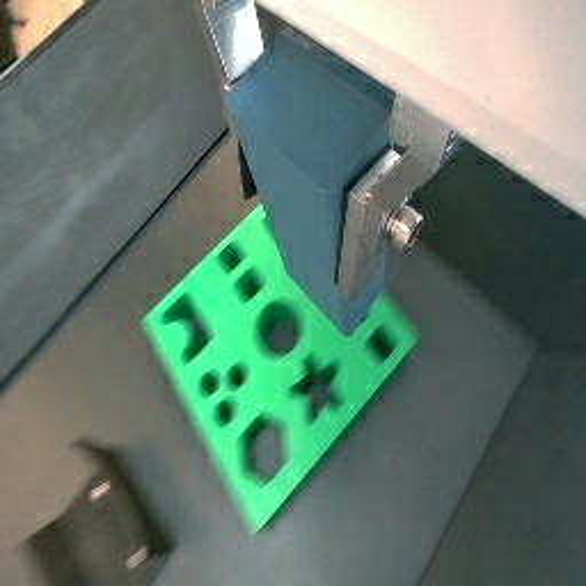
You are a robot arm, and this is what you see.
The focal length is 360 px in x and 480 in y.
How much distance separates the camera from the spot at pixel 284,397?

About 15.4 inches.

If I'm looking through this camera, how far away is the spot at pixel 278,257?

About 17.5 inches.

Under 30 inches from the camera, the spot at pixel 42,486? True or false?

True.

depth of the spot at pixel 88,511

About 16.2 inches.

Report the depth value at the spot at pixel 117,147.

About 20.2 inches.

How far apart, point to point, are the spot at pixel 42,486 and the spot at pixel 278,257?

About 14.1 inches.

Find the depth of the spot at pixel 298,62.

About 4.8 inches.

From this vantage point, how far off is the spot at pixel 282,564?

About 15.1 inches.

